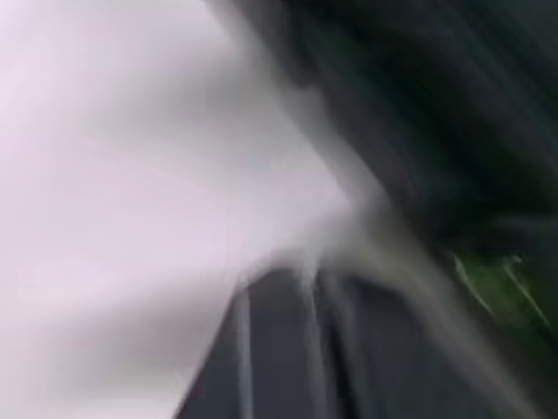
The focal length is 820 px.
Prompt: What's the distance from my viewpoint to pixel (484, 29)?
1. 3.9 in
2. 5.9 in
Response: 1

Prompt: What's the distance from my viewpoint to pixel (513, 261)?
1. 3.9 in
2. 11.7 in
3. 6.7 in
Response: 1

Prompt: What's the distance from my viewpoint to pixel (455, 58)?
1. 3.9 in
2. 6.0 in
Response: 1

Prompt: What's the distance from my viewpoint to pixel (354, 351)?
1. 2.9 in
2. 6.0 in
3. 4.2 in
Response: 1

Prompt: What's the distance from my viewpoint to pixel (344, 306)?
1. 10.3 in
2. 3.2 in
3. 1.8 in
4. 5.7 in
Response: 2

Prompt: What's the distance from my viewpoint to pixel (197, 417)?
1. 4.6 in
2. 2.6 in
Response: 2

